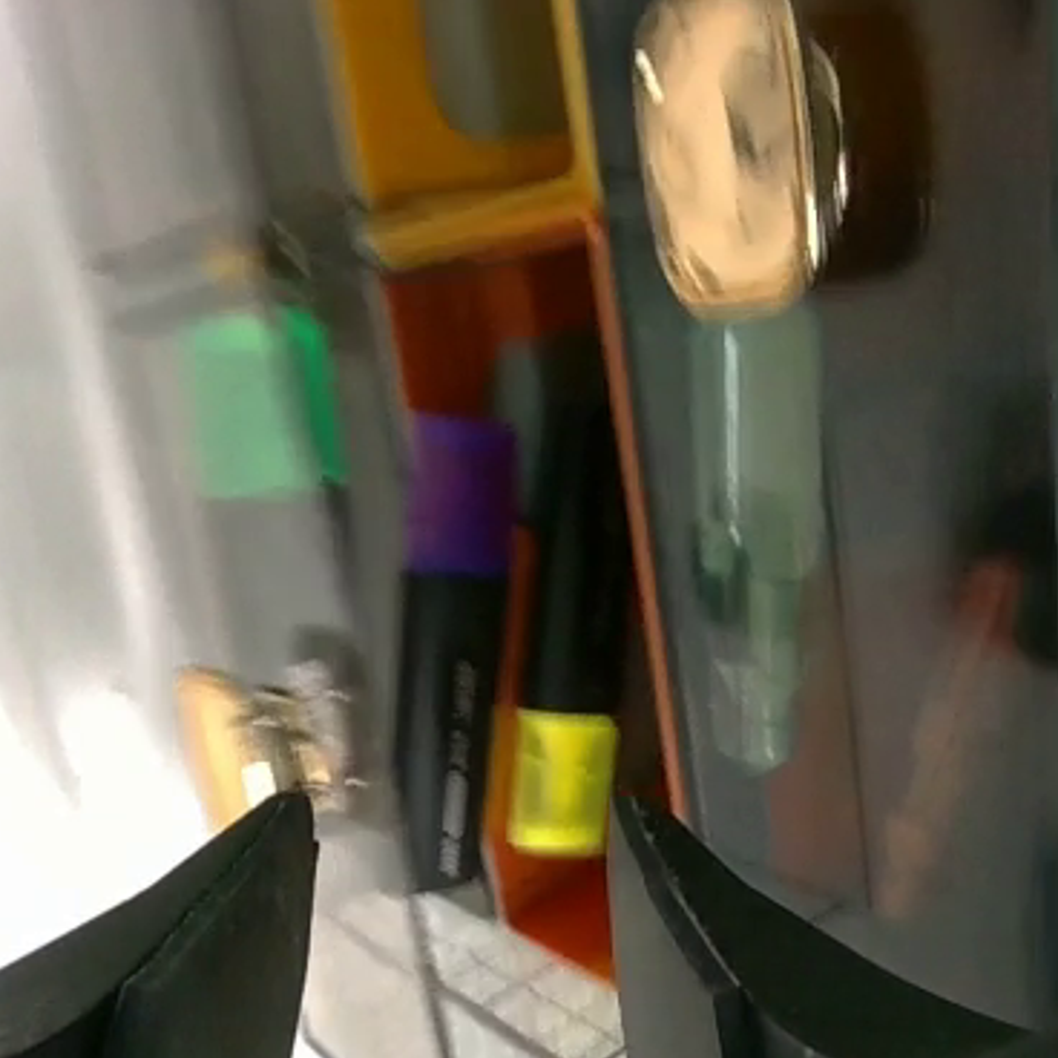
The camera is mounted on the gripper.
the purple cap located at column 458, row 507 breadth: 2.2 cm.
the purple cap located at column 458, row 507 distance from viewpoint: 23.8 cm.
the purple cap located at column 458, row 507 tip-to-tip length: 3.2 cm.
